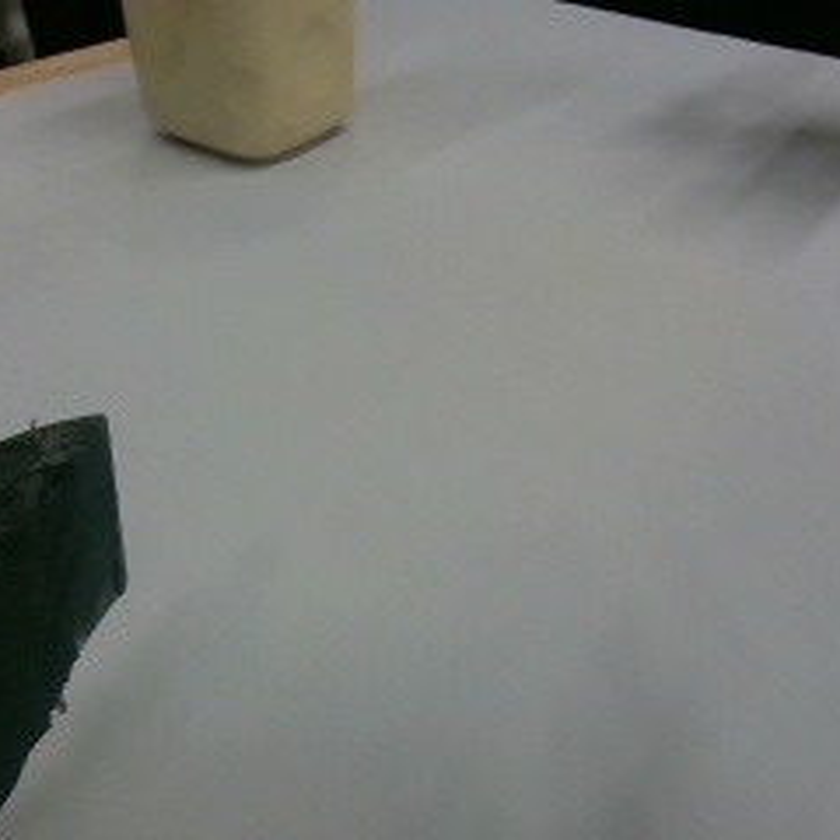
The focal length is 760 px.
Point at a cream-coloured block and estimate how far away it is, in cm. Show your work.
Pixel: (246, 61)
Edges: (141, 80), (351, 80)
Size in the image = 351 - 141 = 210 px
Physical size ≈ 9.5 cm
Depth = focal length * physical size / size in the image = 760 * 9.5 / 210 = 34.4 cm
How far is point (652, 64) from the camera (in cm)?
48.6
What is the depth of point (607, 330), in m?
0.262
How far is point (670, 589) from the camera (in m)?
0.183
